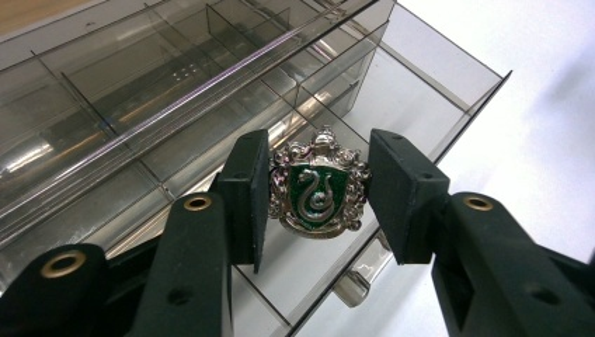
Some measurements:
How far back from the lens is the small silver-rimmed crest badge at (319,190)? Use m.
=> 0.107
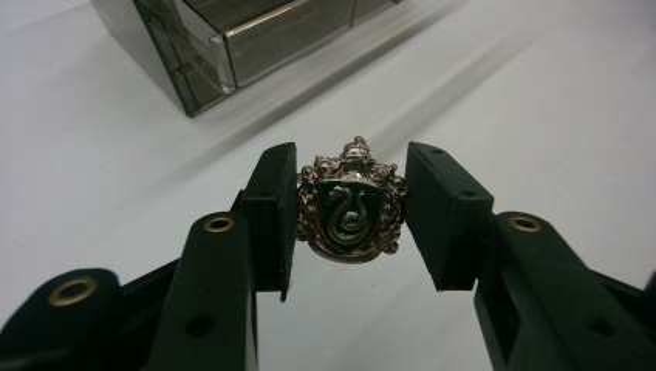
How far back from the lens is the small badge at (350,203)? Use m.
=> 0.103
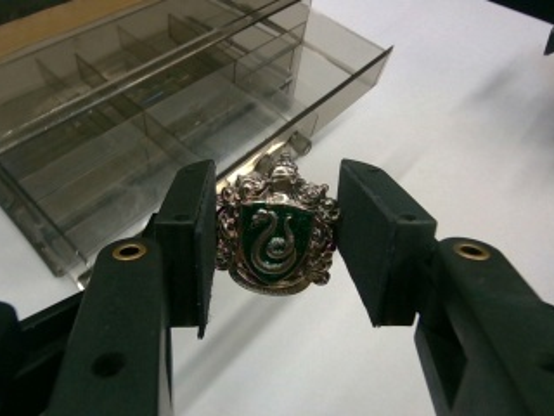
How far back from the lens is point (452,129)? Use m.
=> 0.363
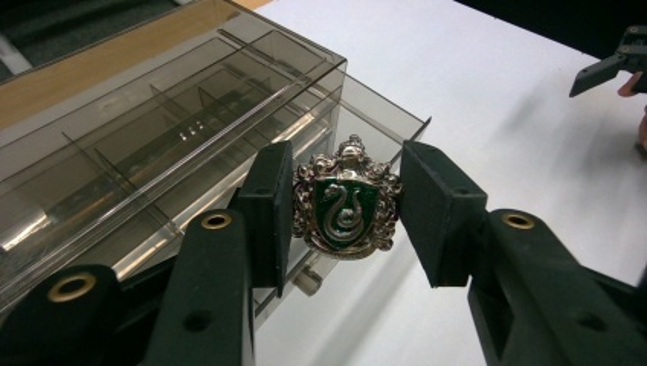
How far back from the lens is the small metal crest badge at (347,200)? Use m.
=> 0.104
